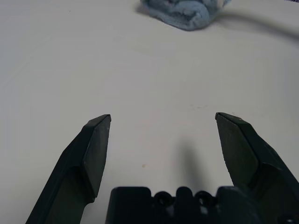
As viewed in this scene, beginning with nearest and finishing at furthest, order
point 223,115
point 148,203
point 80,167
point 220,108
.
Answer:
point 148,203
point 80,167
point 223,115
point 220,108

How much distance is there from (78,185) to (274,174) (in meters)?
0.086

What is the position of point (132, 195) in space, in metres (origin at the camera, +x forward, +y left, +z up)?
(0.061, 0.006, -0.027)

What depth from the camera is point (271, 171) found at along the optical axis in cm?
7.5

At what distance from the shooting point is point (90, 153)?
0.301 ft

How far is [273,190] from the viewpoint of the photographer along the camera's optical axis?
0.244 feet

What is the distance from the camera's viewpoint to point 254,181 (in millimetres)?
81

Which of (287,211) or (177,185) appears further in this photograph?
(177,185)

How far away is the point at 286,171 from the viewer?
0.238 ft

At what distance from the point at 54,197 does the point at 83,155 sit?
21 mm

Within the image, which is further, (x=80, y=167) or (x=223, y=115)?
(x=223, y=115)

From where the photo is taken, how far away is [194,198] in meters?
0.060

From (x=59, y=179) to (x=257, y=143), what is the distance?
9.0 centimetres

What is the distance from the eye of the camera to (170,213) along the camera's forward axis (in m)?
0.056

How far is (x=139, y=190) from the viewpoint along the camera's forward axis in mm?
63

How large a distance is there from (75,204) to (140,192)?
0.040m

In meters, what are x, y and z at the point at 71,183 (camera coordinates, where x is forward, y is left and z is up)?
(0.081, 0.035, -0.031)
